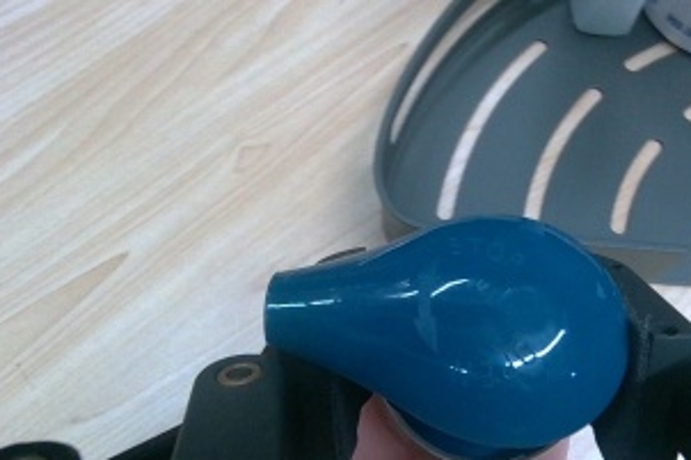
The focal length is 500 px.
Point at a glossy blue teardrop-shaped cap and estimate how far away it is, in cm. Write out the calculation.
Location: (465, 319)
Edge pixels: (350, 378), (622, 296)
Size in pixels = sqrt((622 - 350)^2 + (378 - 296)^2) = 284 px
Real size ≈ 4.7 cm
Distance from the camera = focal length * real size / size in pixels = 500 * 4.7 / 284 = 8.3 cm
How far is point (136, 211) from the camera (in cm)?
23.7
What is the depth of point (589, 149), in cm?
24.3
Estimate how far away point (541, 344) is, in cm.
7.5
